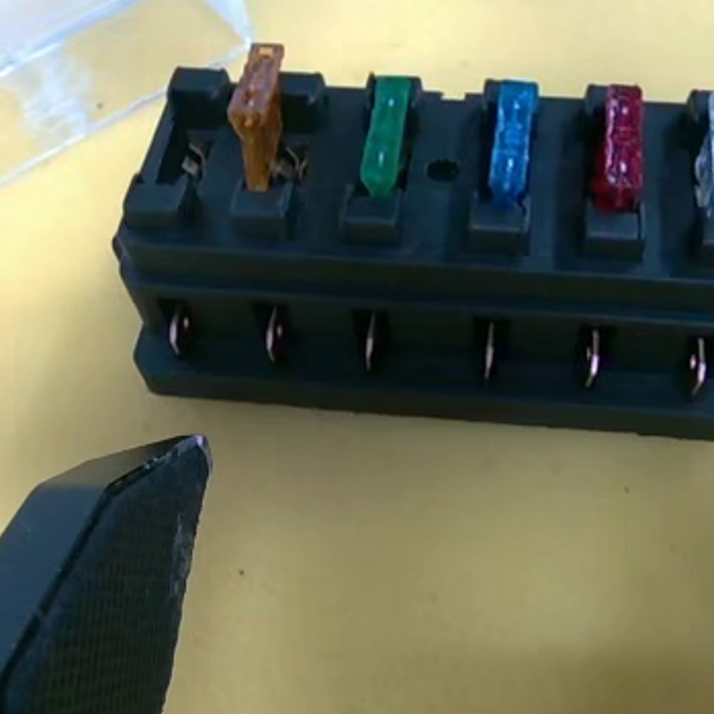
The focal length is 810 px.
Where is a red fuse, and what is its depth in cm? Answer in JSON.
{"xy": [618, 166], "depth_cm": 10.4}
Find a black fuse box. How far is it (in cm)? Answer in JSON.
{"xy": [418, 299], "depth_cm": 11.2}
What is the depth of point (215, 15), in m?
0.177
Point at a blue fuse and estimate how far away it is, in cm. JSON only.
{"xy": [518, 95], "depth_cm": 11.2}
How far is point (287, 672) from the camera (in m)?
0.108
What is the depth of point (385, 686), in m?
0.107
